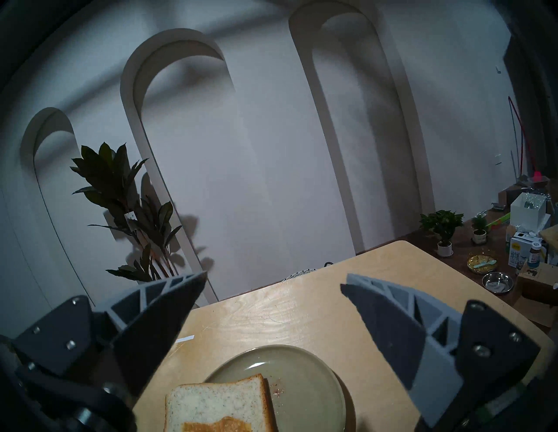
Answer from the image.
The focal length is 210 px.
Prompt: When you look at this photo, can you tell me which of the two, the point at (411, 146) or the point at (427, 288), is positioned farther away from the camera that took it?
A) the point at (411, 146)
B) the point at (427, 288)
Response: A) the point at (411, 146)

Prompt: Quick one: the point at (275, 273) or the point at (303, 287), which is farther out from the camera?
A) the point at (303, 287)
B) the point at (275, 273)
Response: B) the point at (275, 273)

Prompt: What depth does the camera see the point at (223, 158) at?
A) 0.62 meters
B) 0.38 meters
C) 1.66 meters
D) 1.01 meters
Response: C) 1.66 meters

